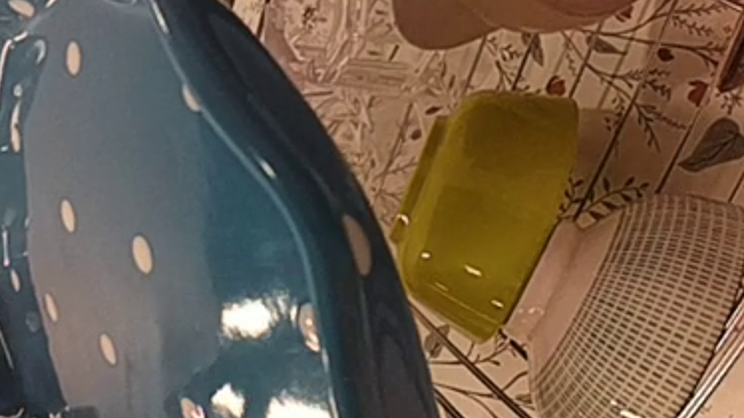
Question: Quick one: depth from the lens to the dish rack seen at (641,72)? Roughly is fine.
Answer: 30 cm

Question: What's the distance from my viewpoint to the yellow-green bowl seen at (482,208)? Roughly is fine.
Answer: 24 cm

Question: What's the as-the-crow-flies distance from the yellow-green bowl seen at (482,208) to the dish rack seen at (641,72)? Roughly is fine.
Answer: 11 cm

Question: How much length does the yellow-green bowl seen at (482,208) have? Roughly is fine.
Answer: 9 cm

